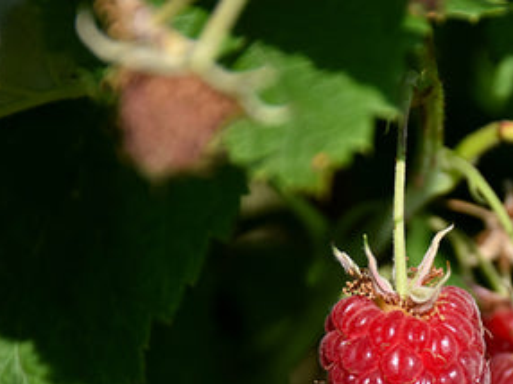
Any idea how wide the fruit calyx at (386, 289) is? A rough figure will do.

Around 1 cm.

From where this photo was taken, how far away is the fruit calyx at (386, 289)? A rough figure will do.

Around 21 cm.

